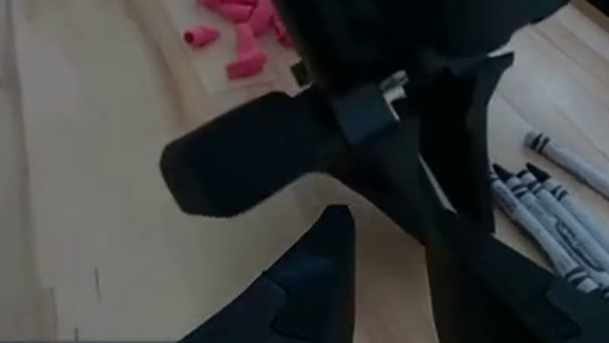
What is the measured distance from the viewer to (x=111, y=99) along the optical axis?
30.6 centimetres

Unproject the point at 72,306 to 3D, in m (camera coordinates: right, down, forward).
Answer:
(-0.090, 0.052, 0.226)

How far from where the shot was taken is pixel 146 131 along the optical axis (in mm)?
290

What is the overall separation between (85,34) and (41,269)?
166 mm

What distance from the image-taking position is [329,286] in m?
0.074

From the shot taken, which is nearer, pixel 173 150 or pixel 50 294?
pixel 173 150

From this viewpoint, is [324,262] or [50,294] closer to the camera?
[324,262]

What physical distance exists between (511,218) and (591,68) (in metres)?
0.146

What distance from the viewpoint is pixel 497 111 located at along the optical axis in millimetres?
308

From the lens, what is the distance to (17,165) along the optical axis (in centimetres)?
27.3

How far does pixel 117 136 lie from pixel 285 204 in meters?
0.096

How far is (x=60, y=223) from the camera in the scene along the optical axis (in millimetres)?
251

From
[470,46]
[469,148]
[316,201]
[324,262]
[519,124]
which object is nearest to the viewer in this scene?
[324,262]

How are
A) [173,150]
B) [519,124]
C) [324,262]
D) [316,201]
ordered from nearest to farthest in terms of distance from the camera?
1. [324,262]
2. [173,150]
3. [316,201]
4. [519,124]

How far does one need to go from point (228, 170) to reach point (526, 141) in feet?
0.618

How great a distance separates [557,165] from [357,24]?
0.512 ft

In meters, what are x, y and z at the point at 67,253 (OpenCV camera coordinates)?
(-0.099, 0.034, 0.242)

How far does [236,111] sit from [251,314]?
0.117 metres

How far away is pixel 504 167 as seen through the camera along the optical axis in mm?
280

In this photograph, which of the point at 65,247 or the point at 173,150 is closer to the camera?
the point at 173,150

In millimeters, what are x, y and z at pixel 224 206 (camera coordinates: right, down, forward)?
(-23, 10, 167)

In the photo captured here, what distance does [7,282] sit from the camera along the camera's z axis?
232 mm

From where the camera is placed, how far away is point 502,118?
30.4cm
